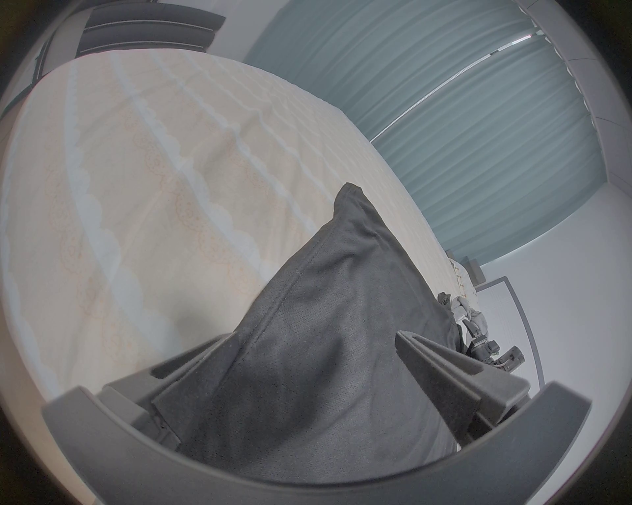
Q: Is it the spot at [221, 225] or the spot at [397, 295] that's closer to the camera?
A: The spot at [221, 225] is closer.
Q: Please tell me whether the spot at [454, 370] or the spot at [357, 357] is farther from the camera.
A: It would be the spot at [357, 357].
Q: Give me the range from the camera to the spot at [397, 237]. Round it.
A: Maybe 37 centimetres.
Q: How far away does the spot at [445, 203] sit from the point where this was shot? Round it.
A: Estimated at 130 centimetres.
Q: So how far away from us is the spot at [411, 345] in this picture? Round it.
A: About 7 centimetres from the camera.
Q: How far apart, point to point, are the spot at [397, 295] and the spot at [454, 370]? Round it.
A: Roughly 20 centimetres in a straight line.
Q: So how far is the spot at [445, 203] from the spot at [357, 357]? Round it.
A: It's about 172 centimetres.
Q: how far the spot at [397, 237] from the spot at [221, 225]
Round it.
A: Looks like 37 centimetres.
